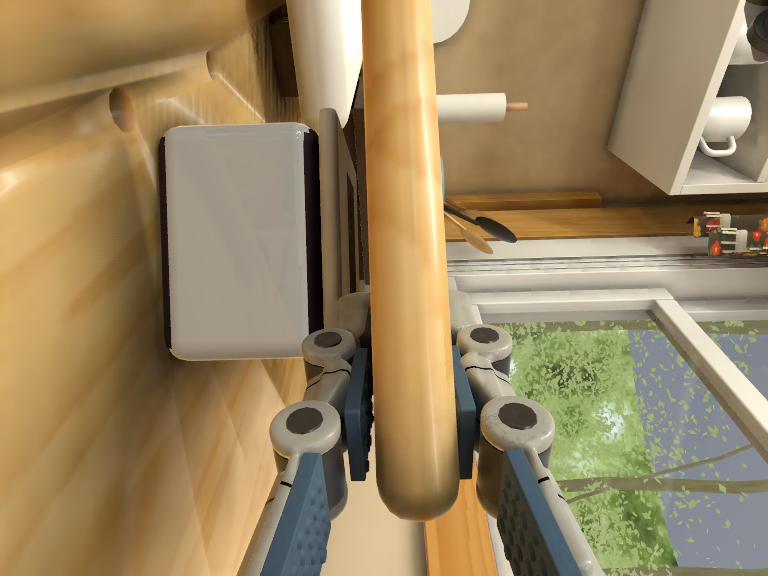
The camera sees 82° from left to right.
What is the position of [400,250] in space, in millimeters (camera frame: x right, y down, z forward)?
(4, -8, 95)

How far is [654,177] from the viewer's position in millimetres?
871

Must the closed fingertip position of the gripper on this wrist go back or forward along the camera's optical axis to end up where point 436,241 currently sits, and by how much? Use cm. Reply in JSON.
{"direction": "back", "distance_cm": 4.1}

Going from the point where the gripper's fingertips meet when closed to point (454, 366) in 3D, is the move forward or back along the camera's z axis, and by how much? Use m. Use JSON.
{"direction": "back", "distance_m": 0.028}

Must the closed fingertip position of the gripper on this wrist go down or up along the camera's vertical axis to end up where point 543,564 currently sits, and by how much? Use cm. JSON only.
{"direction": "down", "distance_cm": 2.4}

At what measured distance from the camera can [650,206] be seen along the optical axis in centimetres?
111.3

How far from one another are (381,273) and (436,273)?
1.2cm

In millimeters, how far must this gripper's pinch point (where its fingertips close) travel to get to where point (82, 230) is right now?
109

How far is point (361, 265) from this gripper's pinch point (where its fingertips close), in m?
0.651

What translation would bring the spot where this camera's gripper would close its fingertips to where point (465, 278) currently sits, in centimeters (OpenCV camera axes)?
(15.5, -3.8, 73.5)

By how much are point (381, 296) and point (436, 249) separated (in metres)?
0.016

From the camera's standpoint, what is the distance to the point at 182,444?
203 millimetres

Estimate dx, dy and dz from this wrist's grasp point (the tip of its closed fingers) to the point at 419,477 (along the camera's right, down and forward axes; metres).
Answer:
(0.000, 0.019, -0.051)

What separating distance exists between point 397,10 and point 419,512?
112 mm

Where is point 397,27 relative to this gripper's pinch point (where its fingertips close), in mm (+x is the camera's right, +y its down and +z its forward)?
(-4, -80, -35)

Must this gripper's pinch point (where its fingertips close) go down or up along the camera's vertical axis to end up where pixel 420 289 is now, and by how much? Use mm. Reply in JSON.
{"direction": "up", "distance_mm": 19}

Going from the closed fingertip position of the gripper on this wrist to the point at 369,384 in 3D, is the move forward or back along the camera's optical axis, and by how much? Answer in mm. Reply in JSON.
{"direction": "back", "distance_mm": 25}

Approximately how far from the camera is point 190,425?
0.695ft

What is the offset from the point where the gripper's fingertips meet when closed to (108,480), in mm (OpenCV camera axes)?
(-100, 47, 12)

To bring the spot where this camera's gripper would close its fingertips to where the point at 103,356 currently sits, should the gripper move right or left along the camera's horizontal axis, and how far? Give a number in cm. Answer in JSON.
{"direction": "left", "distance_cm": 10.2}
